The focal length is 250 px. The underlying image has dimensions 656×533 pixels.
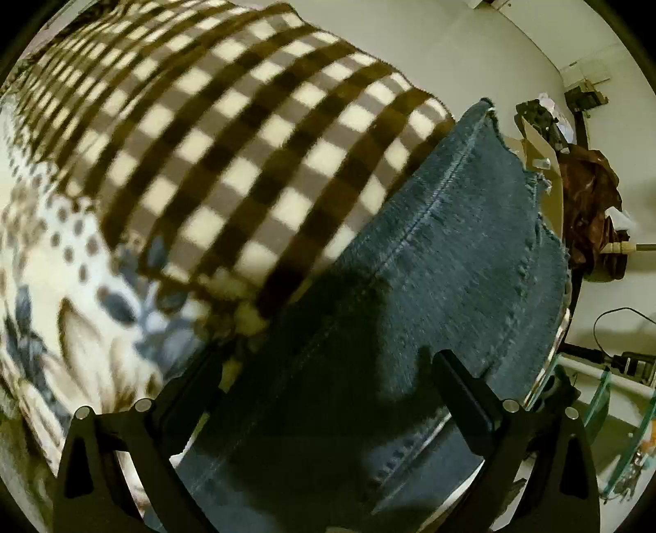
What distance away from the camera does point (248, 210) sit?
0.381ft

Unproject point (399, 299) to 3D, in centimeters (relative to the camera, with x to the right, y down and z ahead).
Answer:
(3.7, 1.2, 13.1)

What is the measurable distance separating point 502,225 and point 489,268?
0.037m

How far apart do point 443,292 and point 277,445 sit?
0.127 meters

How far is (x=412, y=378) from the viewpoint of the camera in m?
0.133

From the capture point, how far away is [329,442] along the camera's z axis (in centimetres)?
12.1

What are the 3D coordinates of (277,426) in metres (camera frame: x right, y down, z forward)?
(-0.027, 0.078, 0.115)

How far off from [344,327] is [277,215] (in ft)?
0.209

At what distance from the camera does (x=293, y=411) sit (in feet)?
0.385

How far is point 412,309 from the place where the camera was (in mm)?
133

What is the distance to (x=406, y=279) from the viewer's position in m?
0.132

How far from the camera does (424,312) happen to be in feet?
0.441

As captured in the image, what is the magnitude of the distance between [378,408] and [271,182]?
0.440 feet

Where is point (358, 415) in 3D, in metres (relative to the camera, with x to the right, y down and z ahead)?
(0.017, 0.076, 0.125)

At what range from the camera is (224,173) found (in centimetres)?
11.1

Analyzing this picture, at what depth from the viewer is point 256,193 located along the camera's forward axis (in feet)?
0.382
